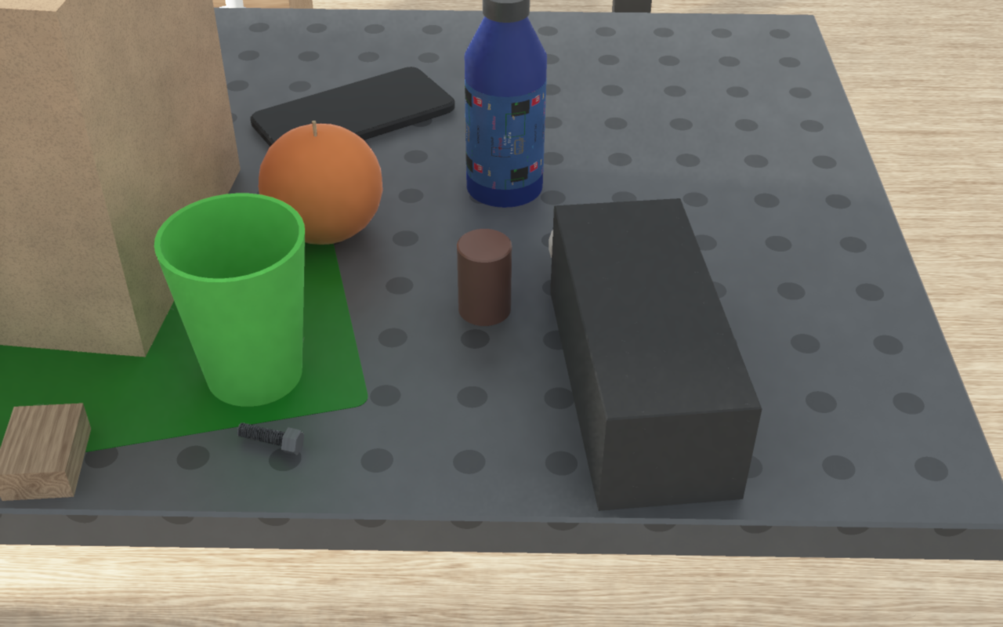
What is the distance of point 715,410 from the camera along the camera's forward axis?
57.0 centimetres

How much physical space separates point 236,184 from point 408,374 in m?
0.23

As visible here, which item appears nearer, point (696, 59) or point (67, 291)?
point (67, 291)

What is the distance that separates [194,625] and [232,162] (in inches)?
38.25

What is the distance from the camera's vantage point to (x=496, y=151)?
784 mm

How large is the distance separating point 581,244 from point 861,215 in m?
0.25

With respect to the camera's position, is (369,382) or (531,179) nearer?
(369,382)

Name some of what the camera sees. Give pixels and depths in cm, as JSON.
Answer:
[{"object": "cylinder", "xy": [484, 277], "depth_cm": 69.3}, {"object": "block", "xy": [43, 451], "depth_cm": 61.1}]

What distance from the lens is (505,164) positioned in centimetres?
79.0

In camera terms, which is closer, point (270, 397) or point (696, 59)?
point (270, 397)

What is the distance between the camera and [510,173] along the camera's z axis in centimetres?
79.5

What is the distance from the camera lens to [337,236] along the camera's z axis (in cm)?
75.4

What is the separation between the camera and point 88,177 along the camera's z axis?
614mm

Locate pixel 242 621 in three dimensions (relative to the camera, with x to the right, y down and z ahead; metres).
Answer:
(-0.354, 0.422, 1.613)

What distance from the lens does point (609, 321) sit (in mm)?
619

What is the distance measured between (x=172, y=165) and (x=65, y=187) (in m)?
0.10

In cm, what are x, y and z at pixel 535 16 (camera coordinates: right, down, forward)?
(3.0, -25.9, 103.1)

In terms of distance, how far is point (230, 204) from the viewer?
25.59 inches
